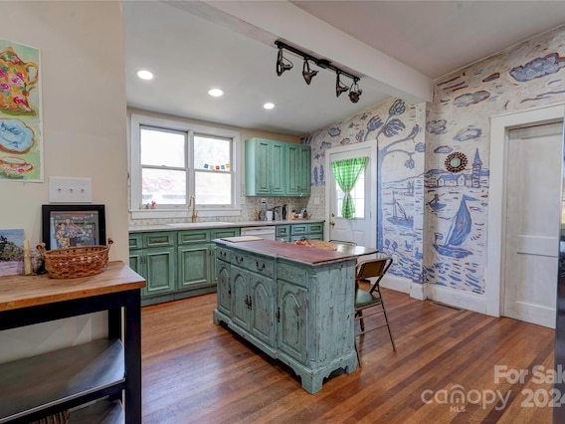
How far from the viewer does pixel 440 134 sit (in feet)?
11.9

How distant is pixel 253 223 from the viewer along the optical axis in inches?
168

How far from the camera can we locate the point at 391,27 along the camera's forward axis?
2587 mm

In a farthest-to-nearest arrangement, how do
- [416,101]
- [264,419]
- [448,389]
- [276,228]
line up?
[276,228], [416,101], [448,389], [264,419]

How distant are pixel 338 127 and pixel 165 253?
343cm

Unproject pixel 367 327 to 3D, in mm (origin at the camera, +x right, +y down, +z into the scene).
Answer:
(875, 1193, 2893)

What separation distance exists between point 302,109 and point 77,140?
136 inches

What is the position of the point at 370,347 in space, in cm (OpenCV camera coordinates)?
(78, 120, 248)

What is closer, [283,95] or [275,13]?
[275,13]

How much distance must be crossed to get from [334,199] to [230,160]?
6.38 ft

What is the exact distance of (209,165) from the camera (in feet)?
14.8

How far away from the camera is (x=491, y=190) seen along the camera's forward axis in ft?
10.4

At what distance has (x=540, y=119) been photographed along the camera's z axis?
9.35 feet

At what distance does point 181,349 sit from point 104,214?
1.52 m

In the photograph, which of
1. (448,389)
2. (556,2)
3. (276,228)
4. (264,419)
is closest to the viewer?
(264,419)

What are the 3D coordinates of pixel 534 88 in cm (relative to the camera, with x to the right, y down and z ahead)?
(258, -127, 290)

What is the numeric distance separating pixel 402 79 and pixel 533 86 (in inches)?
49.8

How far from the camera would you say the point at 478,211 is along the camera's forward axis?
10.8 ft

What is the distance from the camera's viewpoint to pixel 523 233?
310 centimetres

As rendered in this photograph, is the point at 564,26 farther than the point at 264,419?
Yes

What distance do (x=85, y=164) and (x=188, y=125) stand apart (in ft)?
10.1

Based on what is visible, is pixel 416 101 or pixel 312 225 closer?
pixel 416 101

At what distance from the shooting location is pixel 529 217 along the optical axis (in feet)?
10.0
